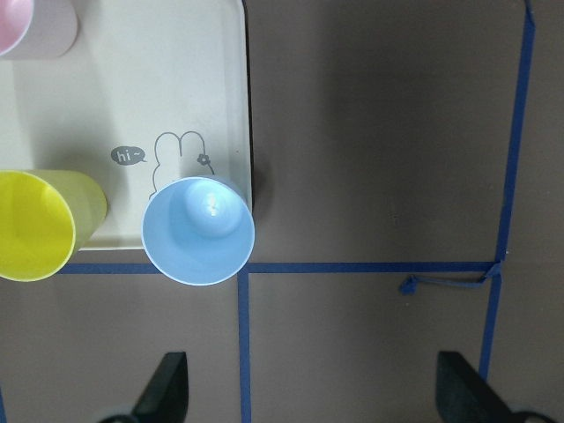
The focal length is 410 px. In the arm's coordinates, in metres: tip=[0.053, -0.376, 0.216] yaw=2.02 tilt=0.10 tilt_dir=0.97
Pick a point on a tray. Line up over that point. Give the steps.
Tray: at (142, 109)
Spot straight below the gripper: (288, 231)
Error right in the image ≈ -0.117 m
Error up in the image ≈ 0.109 m
Image right, in the arm's axes = (cos(yaw), sin(yaw)) = (cos(2.02), sin(2.02)) = (-0.434, 0.901)
Image up, in the arm's axes = (-sin(yaw), cos(yaw)) = (-0.901, -0.434)
Move = error right * image right + error up * image up = -0.117 * (-0.434, 0.901) + 0.109 * (-0.901, -0.434) = (-0.047, -0.153) m
New position = tip + move = (0.053, -0.376) + (-0.047, -0.153) = (0.006, -0.529) m
Distance to move = sqrt((-0.047)^2 + (-0.153)^2) = 0.160 m
Lined up before moving (within 0.02 m)? 0.160 >= 0.02, so no
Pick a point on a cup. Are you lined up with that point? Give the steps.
Cup: at (51, 209)
Spot straight below the gripper: (288, 231)
Error right in the image ≈ -0.193 m
Error up in the image ≈ 0.031 m
Image right, in the arm's axes = (cos(yaw), sin(yaw)) = (cos(2.02), sin(2.02)) = (-0.434, 0.901)
Image up, in the arm's axes = (-sin(yaw), cos(yaw)) = (-0.901, -0.434)
Move = error right * image right + error up * image up = -0.193 * (-0.434, 0.901) + 0.031 * (-0.901, -0.434) = (0.056, -0.187) m
New position = tip + move = (0.053, -0.376) + (0.056, -0.187) = (0.109, -0.563) m
Distance to move = sqrt(0.056^2 + (-0.187)^2) = 0.195 m
Lined up (within 0.02 m)? 0.195 >= 0.02, so no
